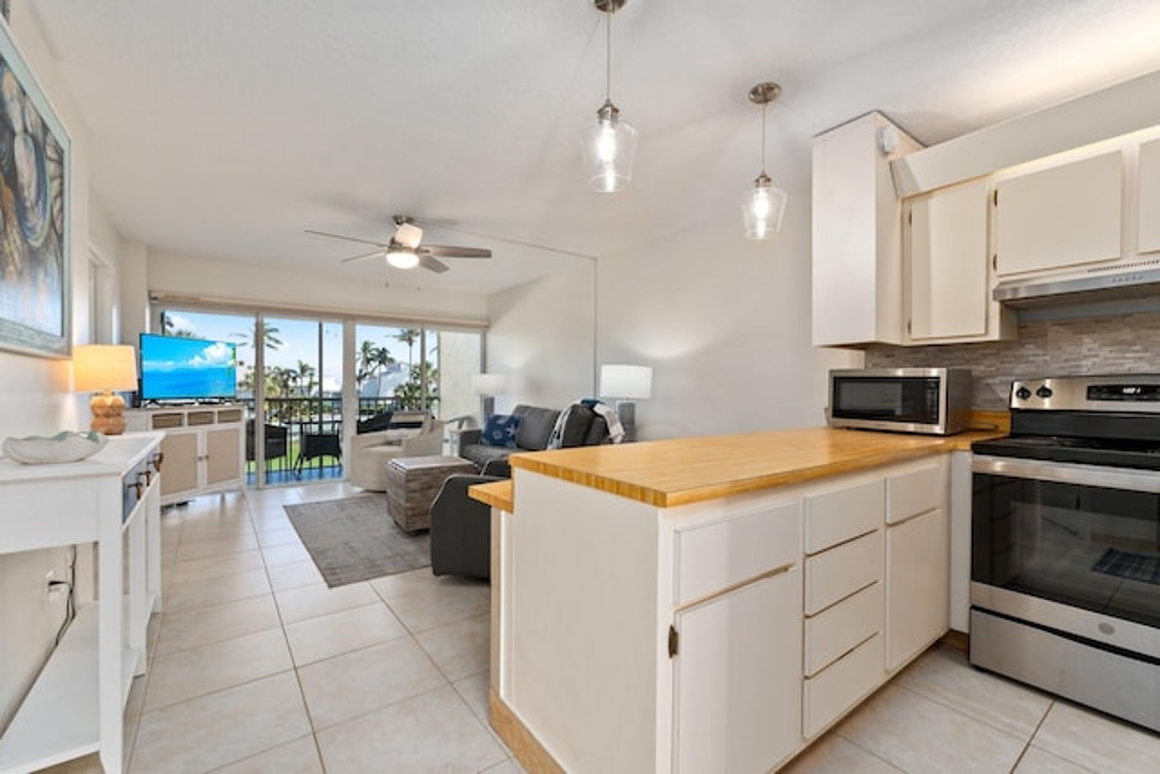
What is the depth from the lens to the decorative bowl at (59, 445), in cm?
144.8
